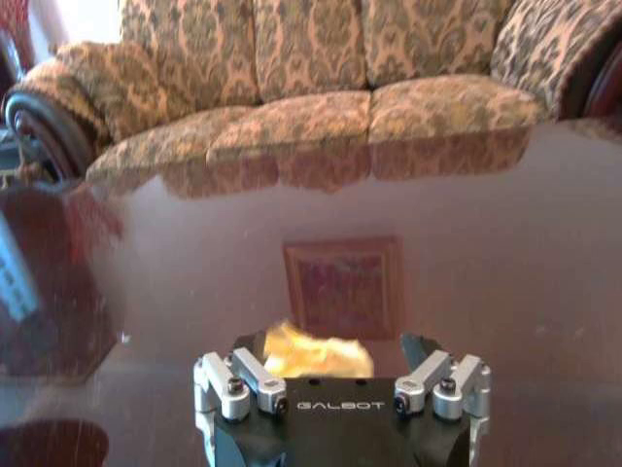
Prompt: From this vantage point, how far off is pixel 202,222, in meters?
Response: 0.529 m.

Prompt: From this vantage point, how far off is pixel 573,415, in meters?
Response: 0.205 m.

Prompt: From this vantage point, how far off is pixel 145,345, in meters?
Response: 0.319 m.

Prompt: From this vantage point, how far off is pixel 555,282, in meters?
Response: 0.294 m.

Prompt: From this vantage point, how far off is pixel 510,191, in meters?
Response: 0.441 m.

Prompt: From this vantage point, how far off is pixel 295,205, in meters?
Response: 0.522 m.

